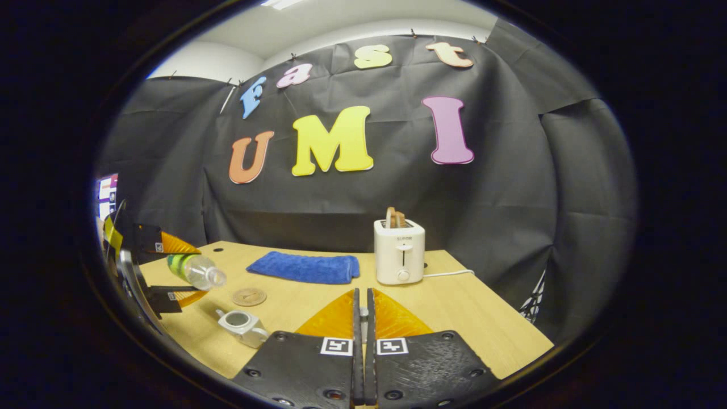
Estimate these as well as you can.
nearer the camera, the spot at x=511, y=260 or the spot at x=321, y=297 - The spot at x=321, y=297.
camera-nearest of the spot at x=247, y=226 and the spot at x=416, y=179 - The spot at x=416, y=179.
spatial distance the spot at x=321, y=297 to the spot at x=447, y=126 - 693 millimeters.
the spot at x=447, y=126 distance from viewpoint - 525 millimeters.
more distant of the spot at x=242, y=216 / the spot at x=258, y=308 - The spot at x=242, y=216.
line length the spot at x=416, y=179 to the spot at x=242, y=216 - 807 millimeters.
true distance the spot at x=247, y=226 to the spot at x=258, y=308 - 595 millimeters.
